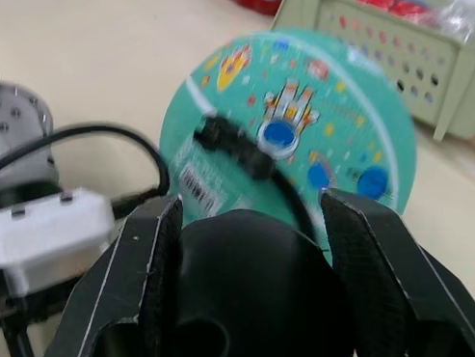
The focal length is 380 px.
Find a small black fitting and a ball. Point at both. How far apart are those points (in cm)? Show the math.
Small black fitting: pixel (219, 134), depth ≈ 19.0 cm
Ball: pixel (291, 136), depth ≈ 19.6 cm
Difference across the image ≈ 3.8 cm
Depth difference = 19.6 − 19.0 = 0.6 cm
Straight-line distance = √(difference across the image² + depth difference²) = √(3.8² + 0.6²) = 3.8 cm
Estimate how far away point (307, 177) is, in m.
0.196
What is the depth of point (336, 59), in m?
0.207
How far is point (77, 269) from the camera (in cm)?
16.7
